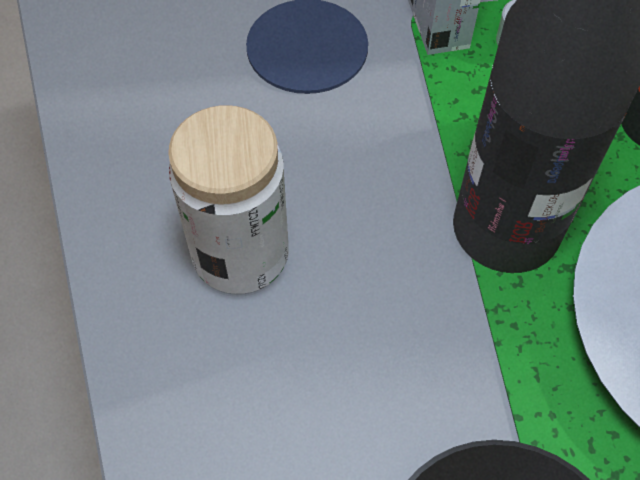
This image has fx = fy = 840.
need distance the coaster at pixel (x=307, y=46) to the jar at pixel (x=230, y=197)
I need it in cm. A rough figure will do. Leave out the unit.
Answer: 25
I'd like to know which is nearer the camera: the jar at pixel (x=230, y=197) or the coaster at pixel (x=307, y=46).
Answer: jar
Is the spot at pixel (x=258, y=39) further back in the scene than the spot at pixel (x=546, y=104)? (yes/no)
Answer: Yes.
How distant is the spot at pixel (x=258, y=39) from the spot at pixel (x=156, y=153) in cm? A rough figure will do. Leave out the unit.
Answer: 13
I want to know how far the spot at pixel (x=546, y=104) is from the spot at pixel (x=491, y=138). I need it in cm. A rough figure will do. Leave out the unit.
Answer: 6
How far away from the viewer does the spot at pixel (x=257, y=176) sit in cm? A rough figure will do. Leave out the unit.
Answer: 46
